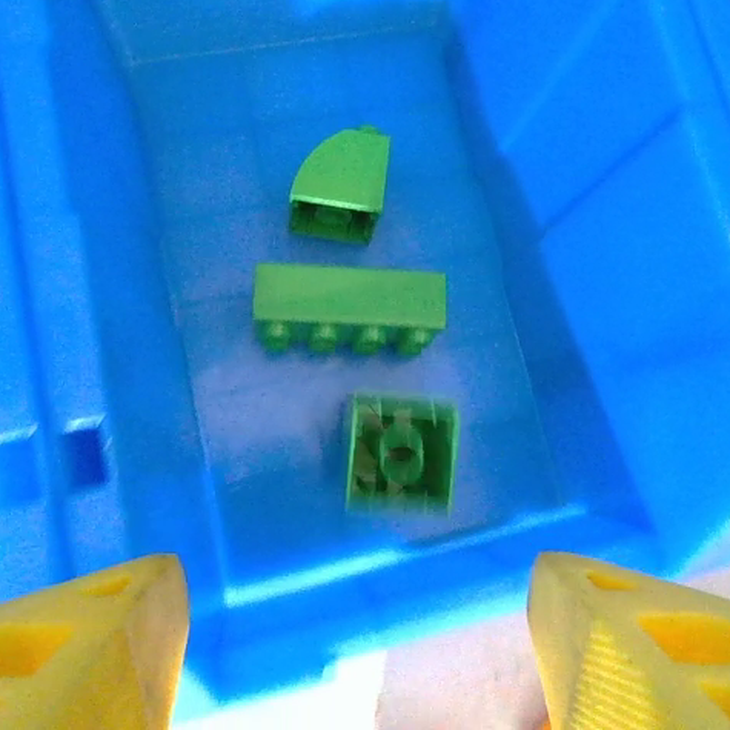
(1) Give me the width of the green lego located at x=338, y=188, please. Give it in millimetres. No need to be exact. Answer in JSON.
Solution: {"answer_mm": 29}
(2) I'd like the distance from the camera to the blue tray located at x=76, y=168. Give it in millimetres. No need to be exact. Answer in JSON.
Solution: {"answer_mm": 122}
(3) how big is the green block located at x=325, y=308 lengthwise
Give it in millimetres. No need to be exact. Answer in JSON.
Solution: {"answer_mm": 62}
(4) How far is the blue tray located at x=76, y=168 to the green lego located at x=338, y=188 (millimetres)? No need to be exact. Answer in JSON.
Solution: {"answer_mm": 98}
